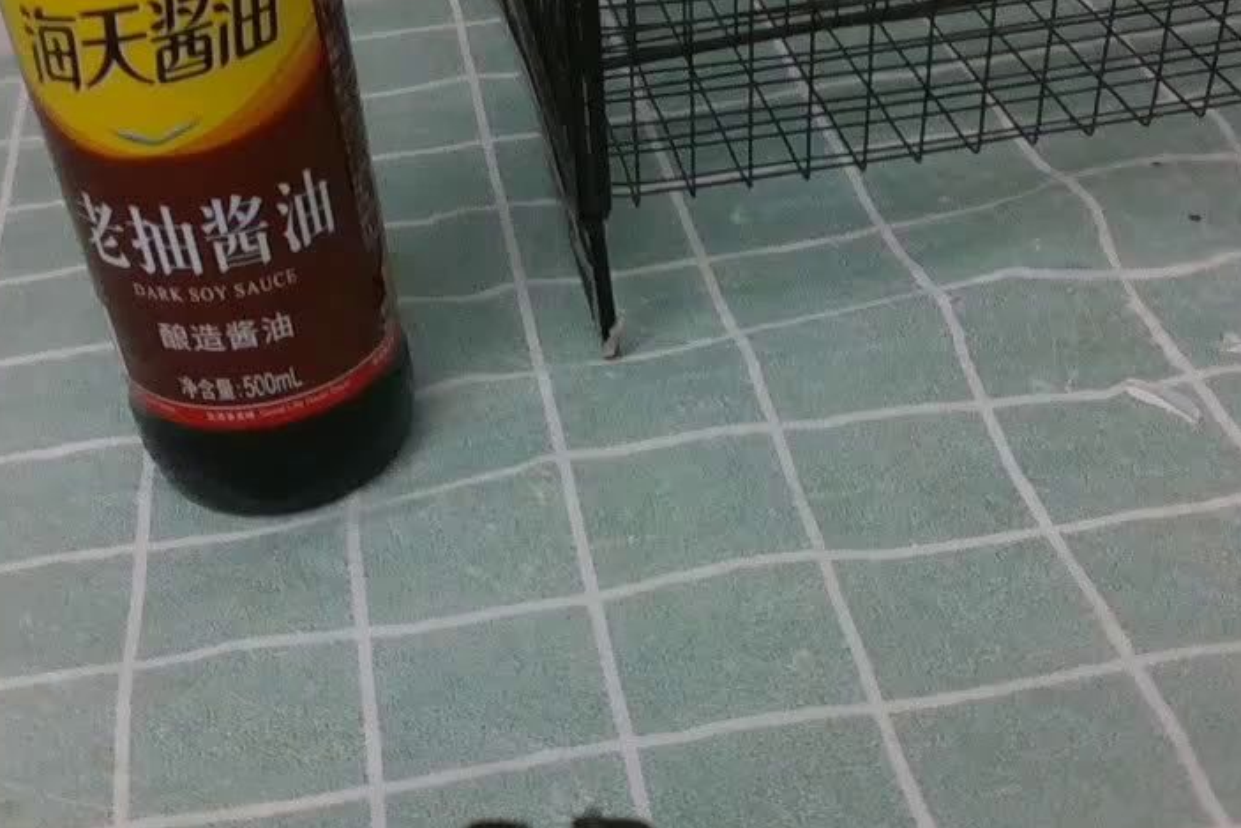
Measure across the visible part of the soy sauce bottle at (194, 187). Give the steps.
True size: about 5.7 cm
Endpoints: (70, 210), (369, 156)
Size in pixels = sqrt((369 - 70)^2 + (210 - 156)^2) = 304 px
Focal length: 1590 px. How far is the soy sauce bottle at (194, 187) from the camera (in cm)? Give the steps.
Distance from the camera = focal length * true size / size in pixels = 1590 * 5.7 / 304 = 29.8 cm
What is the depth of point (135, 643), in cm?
32.1
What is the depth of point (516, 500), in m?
0.343
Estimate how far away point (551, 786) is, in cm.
28.6
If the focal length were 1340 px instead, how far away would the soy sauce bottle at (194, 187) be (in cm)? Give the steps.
Distance from the camera = focal length * true size / size in pixels = 1340 * 5.7 / 304 = 25.1 cm
